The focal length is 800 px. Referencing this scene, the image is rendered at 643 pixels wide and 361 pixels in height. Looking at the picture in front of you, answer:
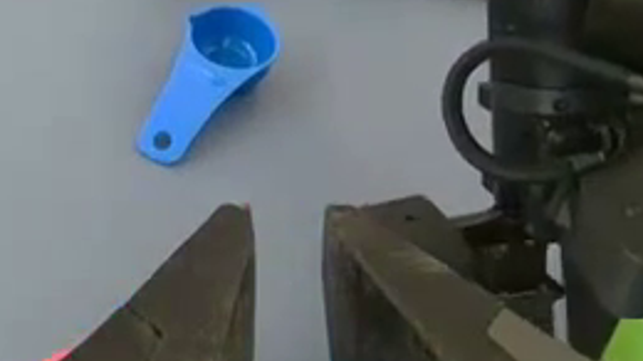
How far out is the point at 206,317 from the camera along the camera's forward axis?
0.239 feet

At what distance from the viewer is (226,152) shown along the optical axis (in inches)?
18.71

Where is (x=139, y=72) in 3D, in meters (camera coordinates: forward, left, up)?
(0.500, 0.117, 0.069)

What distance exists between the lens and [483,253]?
0.338 metres

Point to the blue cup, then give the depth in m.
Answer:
(216, 72), 0.479 m

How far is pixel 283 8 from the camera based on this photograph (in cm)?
59.2

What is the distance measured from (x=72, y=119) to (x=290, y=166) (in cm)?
13.2

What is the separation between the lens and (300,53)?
0.560 metres

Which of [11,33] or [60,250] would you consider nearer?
[60,250]

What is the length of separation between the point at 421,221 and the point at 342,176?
0.503ft

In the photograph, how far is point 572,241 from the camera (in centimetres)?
30.8

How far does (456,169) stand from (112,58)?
0.758 ft

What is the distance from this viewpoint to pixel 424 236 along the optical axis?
0.332 metres

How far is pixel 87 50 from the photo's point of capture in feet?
1.634

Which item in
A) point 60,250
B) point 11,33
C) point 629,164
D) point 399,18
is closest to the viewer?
point 629,164

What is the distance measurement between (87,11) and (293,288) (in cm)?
24.5

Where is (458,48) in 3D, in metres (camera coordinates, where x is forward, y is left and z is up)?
(0.621, -0.102, 0.102)

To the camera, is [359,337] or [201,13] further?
[201,13]
